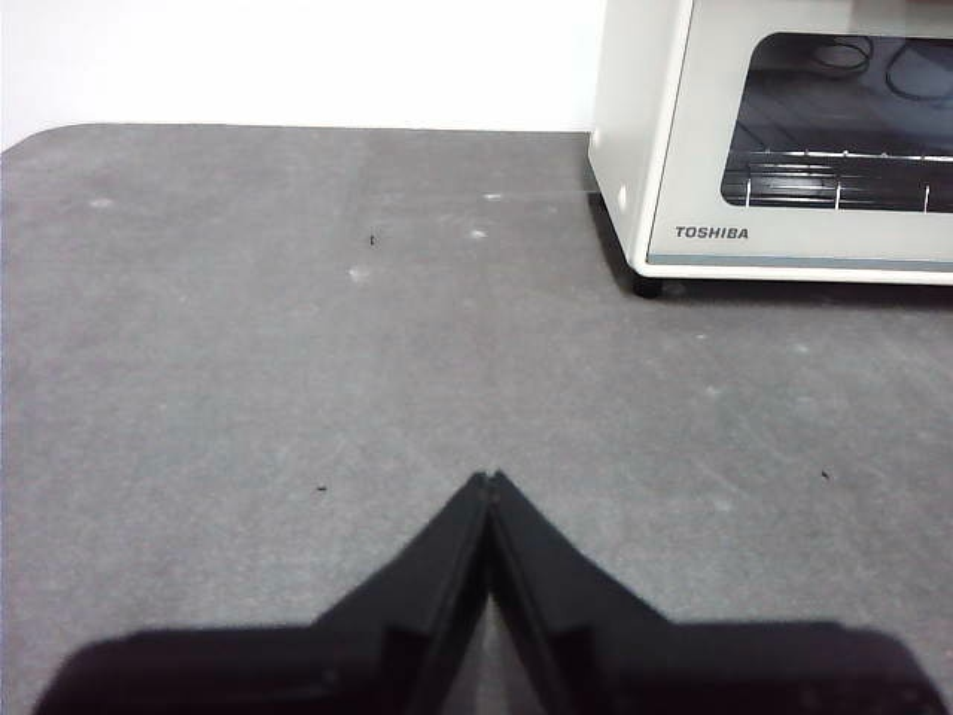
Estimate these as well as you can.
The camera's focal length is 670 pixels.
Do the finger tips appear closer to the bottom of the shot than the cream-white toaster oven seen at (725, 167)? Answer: Yes.
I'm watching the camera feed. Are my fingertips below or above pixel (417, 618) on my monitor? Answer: Above.
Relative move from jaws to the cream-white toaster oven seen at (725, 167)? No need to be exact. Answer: Right by 5 in / up by 2 in / forward by 10 in.
